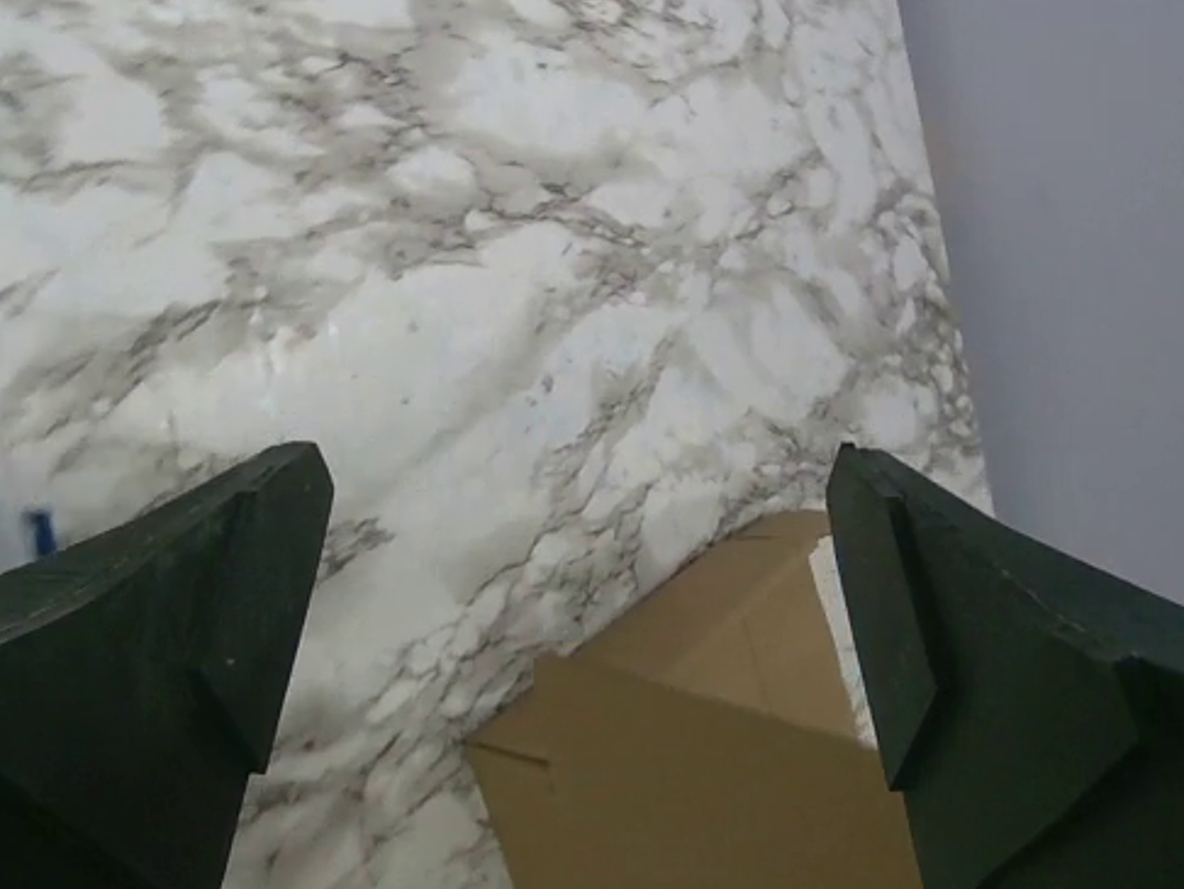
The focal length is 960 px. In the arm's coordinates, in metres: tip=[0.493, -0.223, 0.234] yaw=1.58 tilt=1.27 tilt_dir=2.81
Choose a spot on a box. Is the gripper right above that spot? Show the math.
Box: at (678, 773)
Spot straight below the gripper: (93, 524)
Error right in the image: about 0.134 m
Error up in the image: about -0.073 m
Image right, in the arm's axes = (cos(yaw), sin(yaw)) = (cos(1.58), sin(1.58)) = (-0.009, 1.000)
Image up, in the arm's axes = (-sin(yaw), cos(yaw)) = (-1.000, -0.009)
Move = error right * image right + error up * image up = 0.134 * (-0.009, 1.000) + (-0.073) * (-1.000, -0.009) = (0.072, 0.135) m
Goal = tip + move = (0.493, -0.223) + (0.072, 0.135) = (0.565, -0.088) m
Length of the move = sqrt(0.072^2 + 0.135^2) = 0.153 m
Lined up (within 0.02 m)? 0.153 >= 0.02, so no
